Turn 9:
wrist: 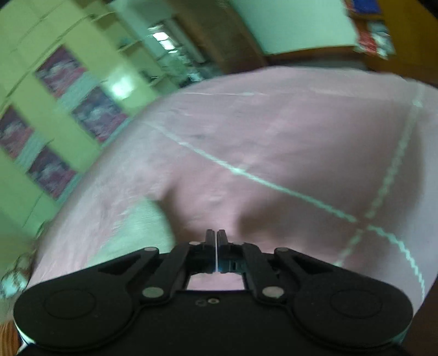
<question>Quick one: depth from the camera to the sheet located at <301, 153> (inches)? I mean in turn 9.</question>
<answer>around 6.9 in</answer>
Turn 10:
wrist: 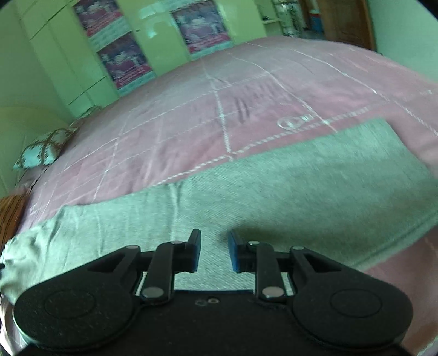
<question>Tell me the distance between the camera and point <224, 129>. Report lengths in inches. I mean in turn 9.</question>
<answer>around 11.9 in</answer>
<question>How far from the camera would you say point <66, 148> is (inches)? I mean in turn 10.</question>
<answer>around 34.9 in</answer>
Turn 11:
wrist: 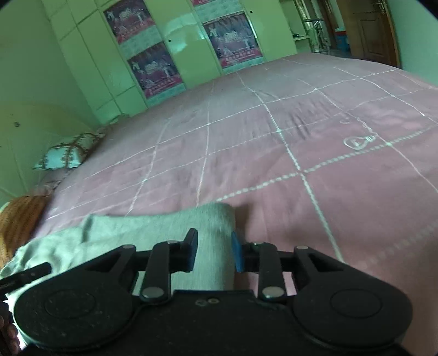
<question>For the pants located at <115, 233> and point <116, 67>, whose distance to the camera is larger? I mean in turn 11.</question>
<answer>point <116, 67></answer>
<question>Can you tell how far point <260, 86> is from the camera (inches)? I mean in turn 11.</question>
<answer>around 24.5 in</answer>
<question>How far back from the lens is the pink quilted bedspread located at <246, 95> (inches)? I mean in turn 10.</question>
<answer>around 16.5 in</answer>
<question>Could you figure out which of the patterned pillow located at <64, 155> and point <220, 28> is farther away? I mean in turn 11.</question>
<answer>point <220, 28></answer>
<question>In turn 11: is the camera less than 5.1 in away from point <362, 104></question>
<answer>no</answer>
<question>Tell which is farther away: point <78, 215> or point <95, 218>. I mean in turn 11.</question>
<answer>point <78, 215></answer>
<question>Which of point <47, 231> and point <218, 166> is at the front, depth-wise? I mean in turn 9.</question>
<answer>point <218, 166></answer>
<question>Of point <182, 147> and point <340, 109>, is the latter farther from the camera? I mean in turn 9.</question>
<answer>no</answer>
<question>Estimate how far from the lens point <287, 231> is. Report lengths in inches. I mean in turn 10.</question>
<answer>around 6.7 in</answer>
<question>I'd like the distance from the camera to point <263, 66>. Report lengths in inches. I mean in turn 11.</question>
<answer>around 37.6 in</answer>
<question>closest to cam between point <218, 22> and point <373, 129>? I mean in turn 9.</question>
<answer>point <373, 129></answer>
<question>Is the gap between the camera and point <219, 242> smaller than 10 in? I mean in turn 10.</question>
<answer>yes</answer>
